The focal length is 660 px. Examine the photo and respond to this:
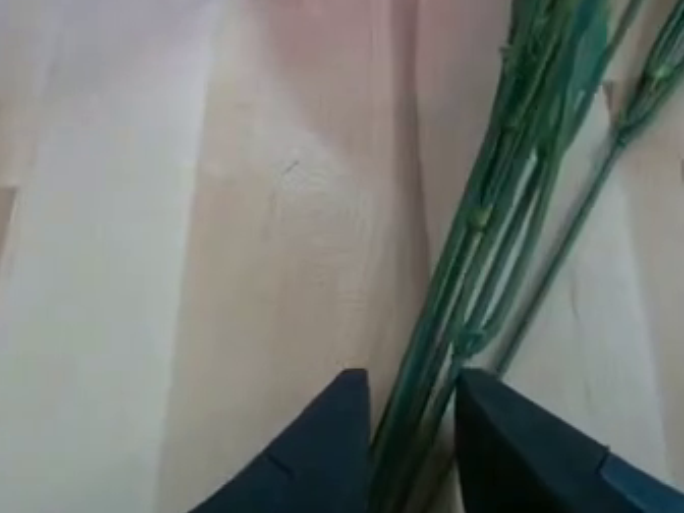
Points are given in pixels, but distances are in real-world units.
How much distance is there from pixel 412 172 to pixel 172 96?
6.2 centimetres

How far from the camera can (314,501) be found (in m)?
0.06

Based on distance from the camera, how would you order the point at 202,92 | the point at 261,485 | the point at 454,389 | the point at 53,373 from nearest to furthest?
the point at 261,485, the point at 454,389, the point at 53,373, the point at 202,92

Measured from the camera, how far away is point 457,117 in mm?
139

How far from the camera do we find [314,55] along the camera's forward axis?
0.509 feet

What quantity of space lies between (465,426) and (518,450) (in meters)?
0.02

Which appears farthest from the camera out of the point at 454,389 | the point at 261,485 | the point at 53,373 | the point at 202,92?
the point at 202,92

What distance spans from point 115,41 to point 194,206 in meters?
0.06

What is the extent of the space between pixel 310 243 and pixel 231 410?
3.6cm

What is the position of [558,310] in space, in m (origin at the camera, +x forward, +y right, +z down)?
(0.114, 0.038, 0.009)

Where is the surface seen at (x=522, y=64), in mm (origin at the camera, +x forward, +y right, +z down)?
(138, 37, -40)

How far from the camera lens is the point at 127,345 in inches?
5.12

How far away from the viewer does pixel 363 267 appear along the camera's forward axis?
12.8 cm

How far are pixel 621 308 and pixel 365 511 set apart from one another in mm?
57

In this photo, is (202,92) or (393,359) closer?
(393,359)

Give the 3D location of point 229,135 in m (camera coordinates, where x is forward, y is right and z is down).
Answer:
(0.149, -0.025, -0.027)

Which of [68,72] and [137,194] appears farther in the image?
[68,72]

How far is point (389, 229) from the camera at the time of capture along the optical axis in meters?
0.13

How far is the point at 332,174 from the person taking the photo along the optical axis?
0.14 meters

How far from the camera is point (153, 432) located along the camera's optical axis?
0.396 ft

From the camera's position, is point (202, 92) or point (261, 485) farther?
point (202, 92)

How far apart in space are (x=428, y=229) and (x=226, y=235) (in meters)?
0.04

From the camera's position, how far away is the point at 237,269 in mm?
133
